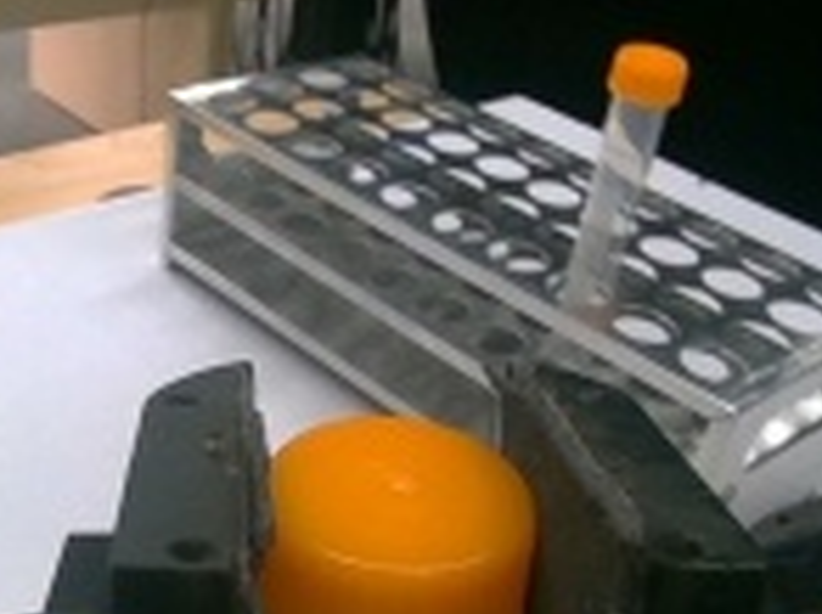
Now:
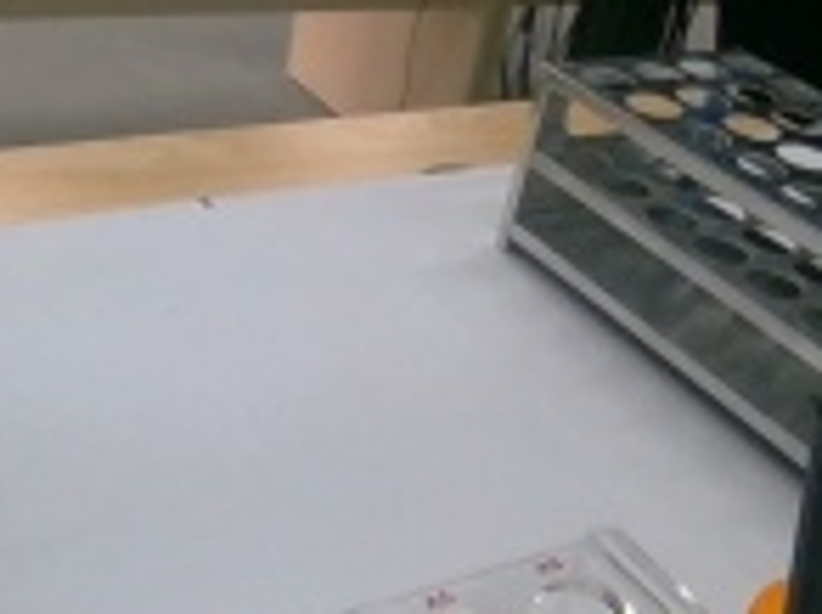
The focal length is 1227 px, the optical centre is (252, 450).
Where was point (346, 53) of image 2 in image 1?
[86, 60]
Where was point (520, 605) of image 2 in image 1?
out of view
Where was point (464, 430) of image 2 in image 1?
[125, 456]
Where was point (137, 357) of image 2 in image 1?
out of view
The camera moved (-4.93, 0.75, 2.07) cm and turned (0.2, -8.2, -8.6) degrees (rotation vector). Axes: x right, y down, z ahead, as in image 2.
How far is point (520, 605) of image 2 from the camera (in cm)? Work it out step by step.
Match in image 1: out of view, so can't triangulate
Depth by eye ≈ 21.3 cm
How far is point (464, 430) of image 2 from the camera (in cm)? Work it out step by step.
Match in image 1: (125, 456)
Lens distortion: small
Corrected for the turn = (125, 456) rotated by (-0.2, 8.2, 8.6) degrees = (301, 454)
Parallax in x = 301 − 464 = -163 px
Pixels from centre = 301 − 252 = 49 px
Depth = (focal length × move right − pixels from centre × move ahead) / parallax = (1227 × (-4.93) − 49 × 2.07) / (-163) = (-6049.11 − 101.43) / (-163) = -6150.54 / (-163) = 37.7 cm
